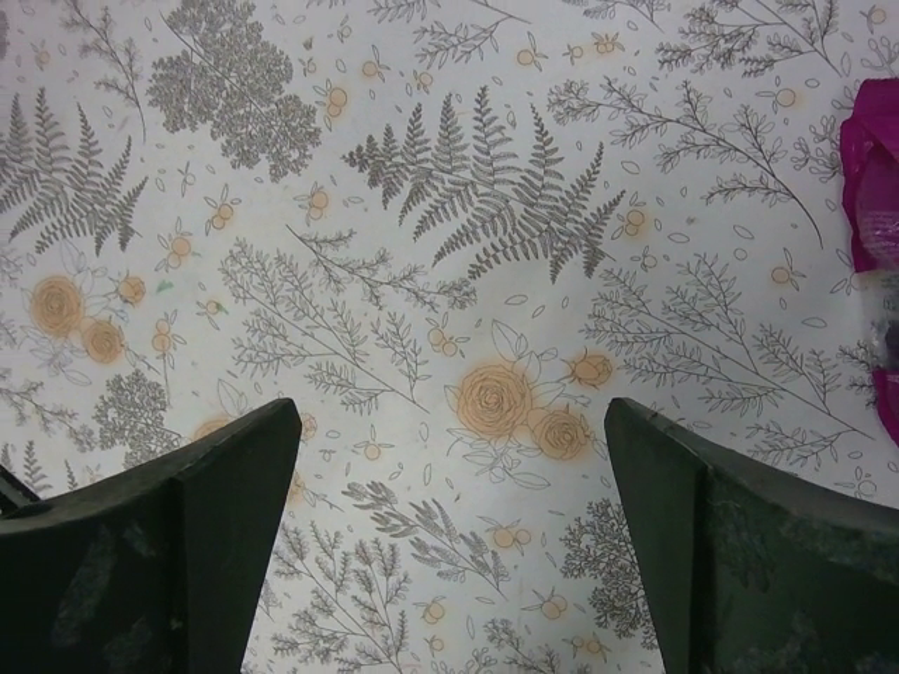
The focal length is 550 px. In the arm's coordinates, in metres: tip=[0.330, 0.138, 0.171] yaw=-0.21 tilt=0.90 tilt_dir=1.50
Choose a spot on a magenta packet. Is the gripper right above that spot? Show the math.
Magenta packet: pixel (868, 134)
Spot straight below the gripper: (501, 382)
Gap right in the image: about 0.167 m
Gap up in the image: about 0.111 m
Image right, in the arm's axes = (cos(yaw), sin(yaw)) = (cos(-0.21), sin(-0.21)) = (0.978, -0.208)
Image up, in the arm's axes = (-sin(yaw), cos(yaw)) = (0.208, 0.978)
Move = gap right * image right + gap up * image up = 0.167 * (0.978, -0.208) + 0.111 * (0.208, 0.978) = (0.186, 0.074) m
Target = tip + move = (0.330, 0.138) + (0.186, 0.074) = (0.516, 0.212) m
Distance to move = sqrt(0.186^2 + 0.074^2) = 0.200 m
Lined up (within 0.02 m)? 0.200 >= 0.02, so no
